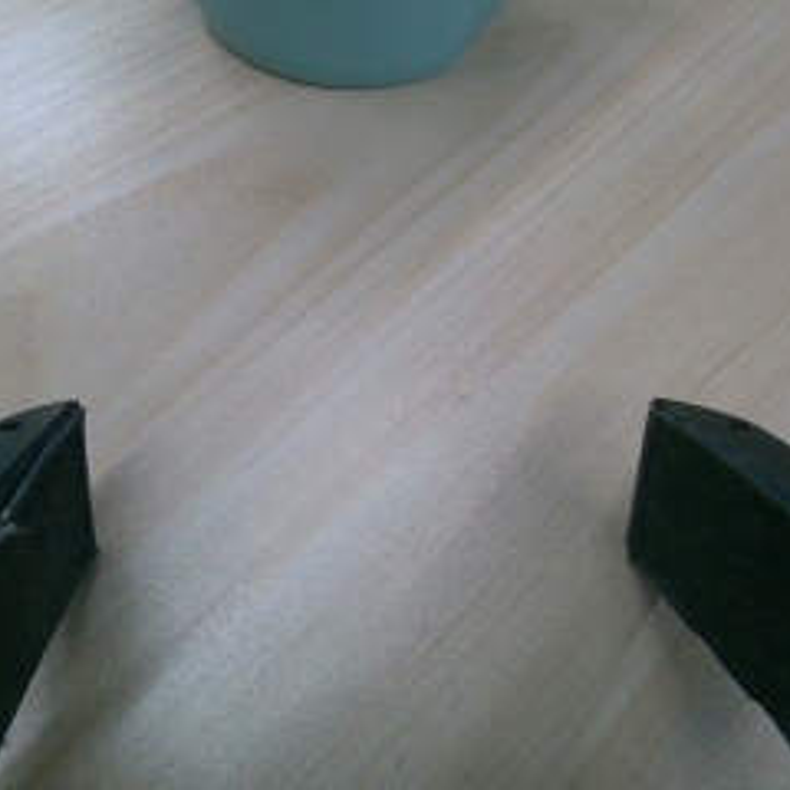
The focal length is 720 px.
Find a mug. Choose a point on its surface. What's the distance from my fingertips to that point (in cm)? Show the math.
Where the fingertips would meet: pixel (354, 442), depth ≈ 11.4 cm
Mug: pixel (324, 41), depth ≈ 14.0 cm
Forward = object depth - fingertip depth = 14.0 - 11.4 = 2.6 cm
Right of the fingertips ≈ -0.4 cm
Down from the fingertips ≈ -7.7 cm
Straight-line distance = sqrt(forward^2 + right^2 + down^2) = sqrt(2.6^2 + (-0.4)^2 + (-7.7)^2) = 8.1 cm
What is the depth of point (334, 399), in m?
0.115
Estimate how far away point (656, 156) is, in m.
0.143
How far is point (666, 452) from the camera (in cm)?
8.3
